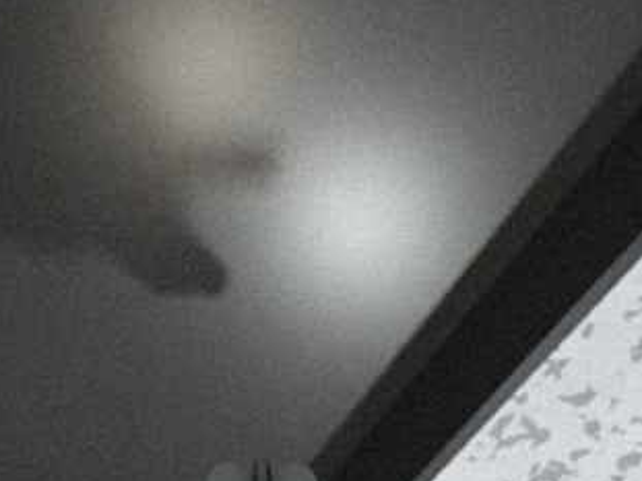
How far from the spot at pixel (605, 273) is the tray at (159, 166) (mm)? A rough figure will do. 139
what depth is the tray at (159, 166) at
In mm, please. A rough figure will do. 189
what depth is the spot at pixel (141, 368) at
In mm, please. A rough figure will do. 213
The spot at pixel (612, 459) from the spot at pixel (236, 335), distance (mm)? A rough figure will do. 178
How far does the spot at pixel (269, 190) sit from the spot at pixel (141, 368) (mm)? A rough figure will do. 85
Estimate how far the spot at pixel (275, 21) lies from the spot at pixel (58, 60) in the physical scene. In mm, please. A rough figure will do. 67
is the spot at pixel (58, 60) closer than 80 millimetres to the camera no
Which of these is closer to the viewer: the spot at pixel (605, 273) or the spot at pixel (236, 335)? spot at pixel (605, 273)
